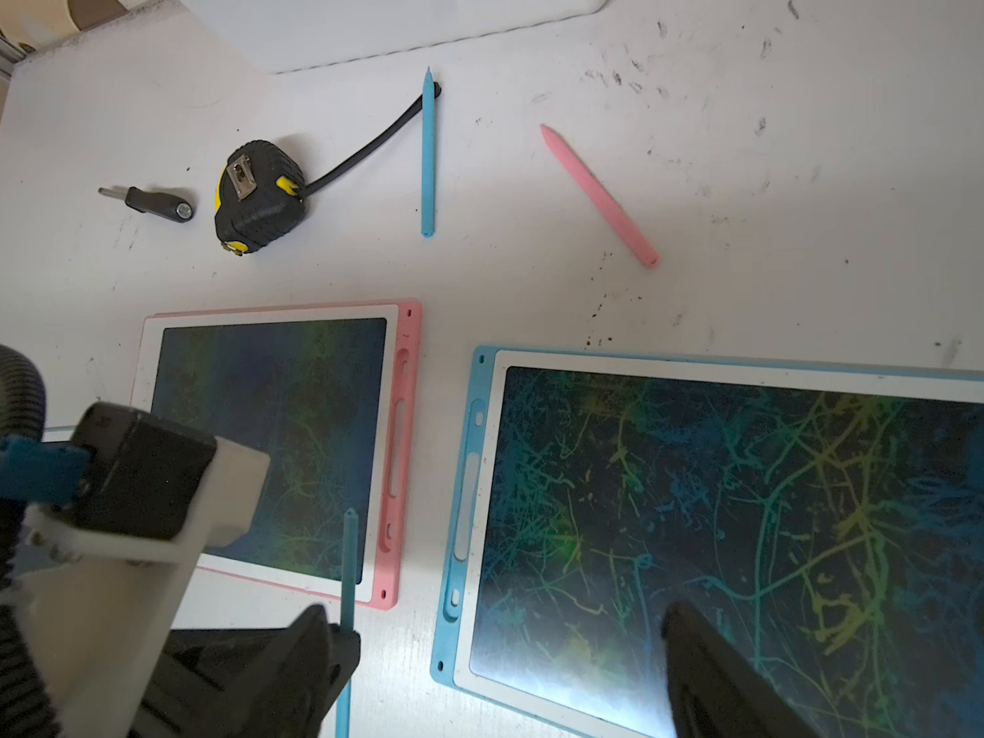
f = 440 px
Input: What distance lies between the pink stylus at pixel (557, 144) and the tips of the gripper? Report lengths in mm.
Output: approximately 273 mm
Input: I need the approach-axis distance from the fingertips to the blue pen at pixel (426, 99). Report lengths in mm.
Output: approximately 305 mm
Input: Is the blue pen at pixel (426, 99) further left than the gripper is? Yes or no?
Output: yes
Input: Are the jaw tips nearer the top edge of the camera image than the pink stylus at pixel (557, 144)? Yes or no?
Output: no
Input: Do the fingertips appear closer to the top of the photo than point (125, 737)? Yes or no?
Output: yes
